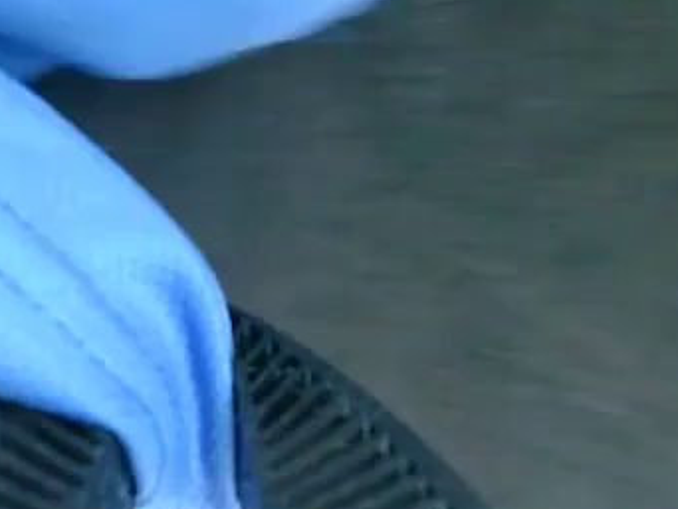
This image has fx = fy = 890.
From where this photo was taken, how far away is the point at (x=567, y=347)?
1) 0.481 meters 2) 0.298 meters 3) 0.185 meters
3
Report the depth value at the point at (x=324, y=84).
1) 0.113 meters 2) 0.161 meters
2
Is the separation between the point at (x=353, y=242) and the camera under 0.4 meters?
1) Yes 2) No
1
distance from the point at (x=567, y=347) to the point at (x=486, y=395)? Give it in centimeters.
1.9 centimeters.
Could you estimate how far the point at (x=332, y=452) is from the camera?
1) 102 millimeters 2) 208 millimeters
1
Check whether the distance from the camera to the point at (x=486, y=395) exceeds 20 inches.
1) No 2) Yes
1
